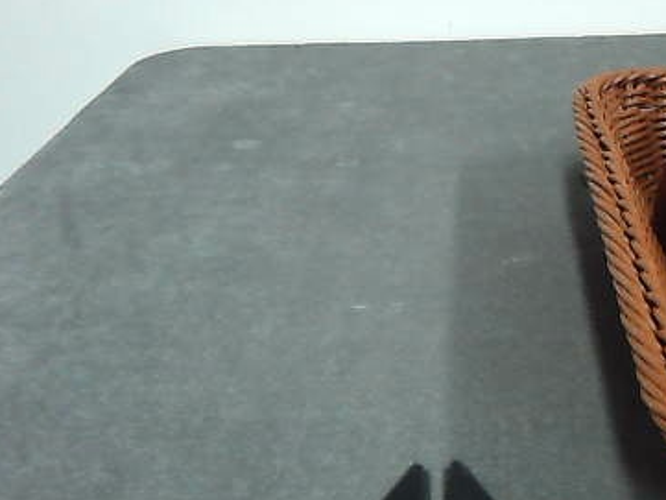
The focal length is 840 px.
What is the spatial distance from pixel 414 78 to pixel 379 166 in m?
0.17

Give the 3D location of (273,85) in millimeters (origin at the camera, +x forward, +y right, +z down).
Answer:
(657, -44, -125)

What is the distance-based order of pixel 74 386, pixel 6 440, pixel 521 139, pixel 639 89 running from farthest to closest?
1. pixel 521 139
2. pixel 639 89
3. pixel 74 386
4. pixel 6 440

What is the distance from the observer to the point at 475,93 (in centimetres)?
60.4

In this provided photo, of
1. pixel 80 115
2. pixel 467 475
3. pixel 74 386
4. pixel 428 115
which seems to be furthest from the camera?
pixel 80 115

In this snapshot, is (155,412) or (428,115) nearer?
(155,412)

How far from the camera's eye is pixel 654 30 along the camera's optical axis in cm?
68.3

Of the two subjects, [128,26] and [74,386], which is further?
[128,26]

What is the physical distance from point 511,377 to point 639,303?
0.262ft

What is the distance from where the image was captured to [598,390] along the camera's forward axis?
0.31m

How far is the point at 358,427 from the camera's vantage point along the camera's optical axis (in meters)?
0.31

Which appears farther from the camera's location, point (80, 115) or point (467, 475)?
point (80, 115)

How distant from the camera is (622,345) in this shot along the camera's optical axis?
1.079ft

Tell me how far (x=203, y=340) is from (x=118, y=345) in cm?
3.5

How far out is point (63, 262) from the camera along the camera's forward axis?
436mm

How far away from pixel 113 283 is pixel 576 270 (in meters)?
0.22

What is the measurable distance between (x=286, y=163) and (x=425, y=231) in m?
0.12

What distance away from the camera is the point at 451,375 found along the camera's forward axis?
0.33m

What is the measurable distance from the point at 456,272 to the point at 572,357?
0.08 meters

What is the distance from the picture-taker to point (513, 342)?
341 mm

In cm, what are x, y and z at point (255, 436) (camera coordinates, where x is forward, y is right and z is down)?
(30.9, -2.8, 6.8)

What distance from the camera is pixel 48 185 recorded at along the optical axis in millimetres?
520

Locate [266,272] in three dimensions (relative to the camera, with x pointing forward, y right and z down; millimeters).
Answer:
(408, -31, 11)
